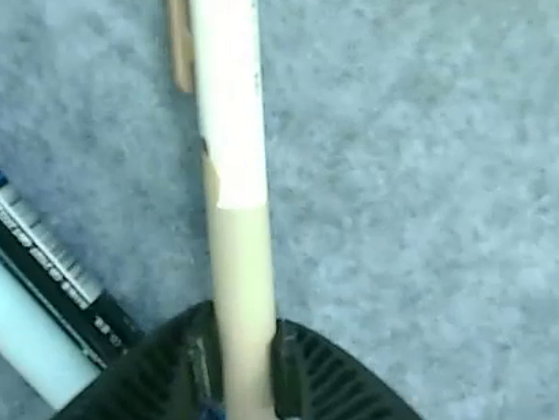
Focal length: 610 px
(1) Is the beige pen at column 226, row 89 more in the foreground than the spot at column 289, row 307? (yes/no)
Solution: yes
(2) Does the spot at column 159, row 274 fall at a range of less than 8.7 cm from the camera? (yes/no)
Solution: no
(3) Estimate depth: the spot at column 189, row 93. Answer in cm.
Solution: 11.5 cm
(4) Measure the straight-line distance from the spot at column 189, row 93 to the beige pen at column 226, row 89. Answer in cm.
Solution: 1.9 cm
